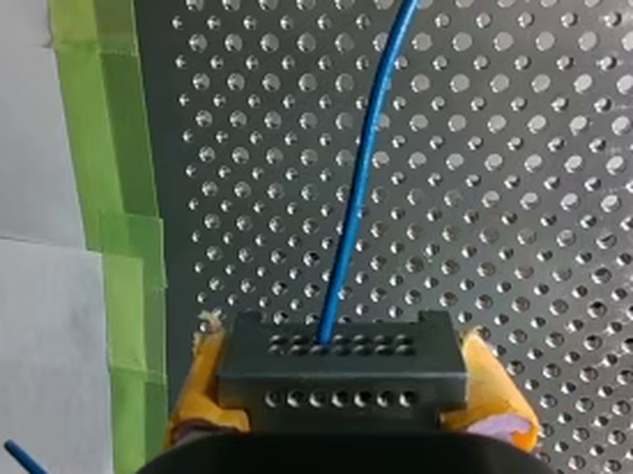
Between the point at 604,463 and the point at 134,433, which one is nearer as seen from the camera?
the point at 604,463

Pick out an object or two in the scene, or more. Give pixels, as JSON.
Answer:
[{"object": "dark grey connector", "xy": [341, 357]}, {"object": "blue cable", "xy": [360, 201]}]

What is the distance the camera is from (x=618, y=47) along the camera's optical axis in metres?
0.337

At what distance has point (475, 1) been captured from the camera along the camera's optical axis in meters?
0.344

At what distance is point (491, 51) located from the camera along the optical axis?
350mm

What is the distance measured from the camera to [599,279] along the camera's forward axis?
0.376 metres

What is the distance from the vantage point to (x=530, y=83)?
1.151 ft

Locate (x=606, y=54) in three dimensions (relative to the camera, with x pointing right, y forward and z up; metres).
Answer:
(0.141, 0.339, 0.089)

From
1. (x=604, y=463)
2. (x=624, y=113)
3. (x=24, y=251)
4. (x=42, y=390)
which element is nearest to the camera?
(x=624, y=113)

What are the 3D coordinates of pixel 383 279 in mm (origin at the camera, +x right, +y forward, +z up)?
(39, 400, -25)

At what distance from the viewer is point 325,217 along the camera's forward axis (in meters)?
0.397

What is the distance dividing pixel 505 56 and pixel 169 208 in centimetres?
20.7

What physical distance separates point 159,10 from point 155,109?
0.174 ft

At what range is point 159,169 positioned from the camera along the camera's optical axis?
40.9 centimetres

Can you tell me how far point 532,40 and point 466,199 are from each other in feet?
0.282

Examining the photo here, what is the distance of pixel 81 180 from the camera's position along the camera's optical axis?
16.63 inches

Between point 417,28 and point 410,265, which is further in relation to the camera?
point 410,265

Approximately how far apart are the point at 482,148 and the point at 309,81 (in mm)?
98
